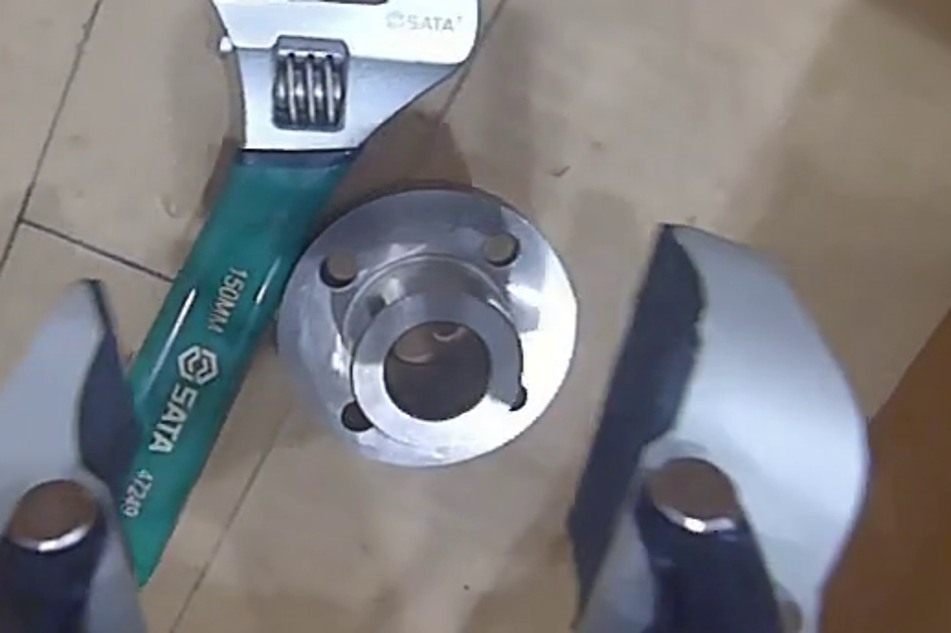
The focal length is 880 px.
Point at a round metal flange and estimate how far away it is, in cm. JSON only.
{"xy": [432, 413], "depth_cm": 15.8}
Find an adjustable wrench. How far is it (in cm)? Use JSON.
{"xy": [248, 259], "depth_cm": 15.6}
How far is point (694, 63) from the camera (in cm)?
15.9
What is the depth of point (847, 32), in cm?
15.8
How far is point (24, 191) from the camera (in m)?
0.16
